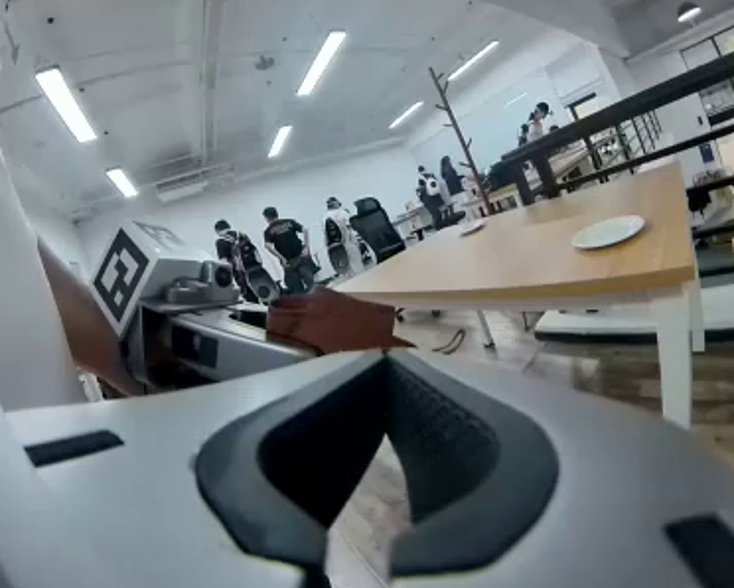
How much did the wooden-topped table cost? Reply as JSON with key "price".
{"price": "can't tell from the photo"}
How much farther away does pixel x=403, y=182 sit than pixel x=391, y=423? Roughly is fine. Don't use digits.
Five hundred sixty-two centimetres
Tell me: the point at x=328, y=320 or the plate at x=608, y=233, which is nearer the camera?
The point at x=328, y=320
Not the pixel distance, the real one: how far is the point at x=328, y=320 from the plate at x=608, y=233? Roughly is fine. Don't use digits.
Sixty-four centimetres
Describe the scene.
A tilted view shows a bright indoor room with white walls and a wooden-topped table holding light-coloured dishes. Several people stand in the background near a black office chair, and a black railing runs along the right. A grey device with dark gripper fingers fills the foreground, with a black-and-white square marker to the left.
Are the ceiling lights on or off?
The ceiling lights are on.
